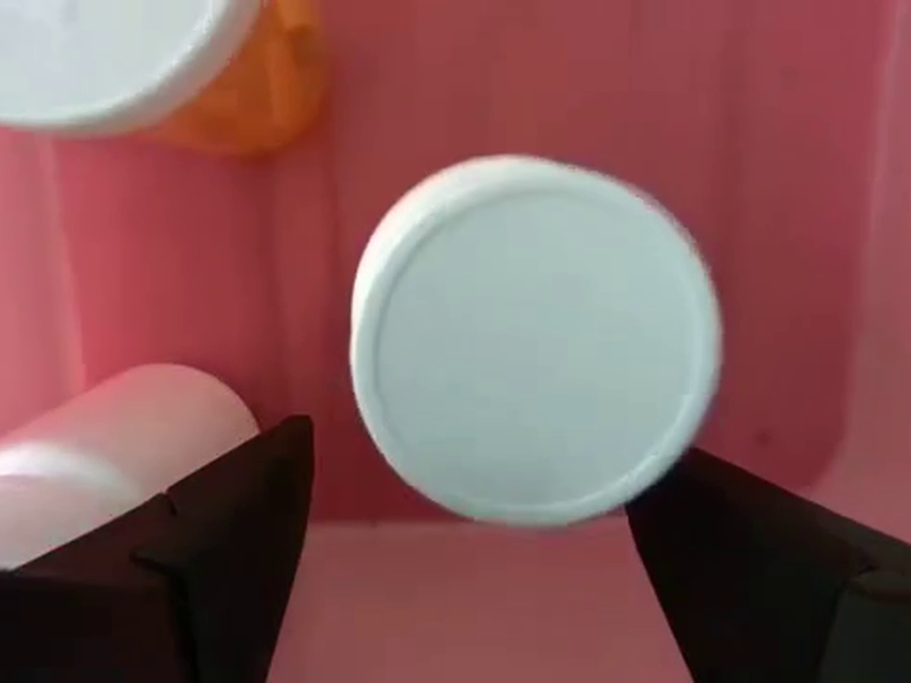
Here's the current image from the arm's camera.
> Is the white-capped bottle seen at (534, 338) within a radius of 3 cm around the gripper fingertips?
No.
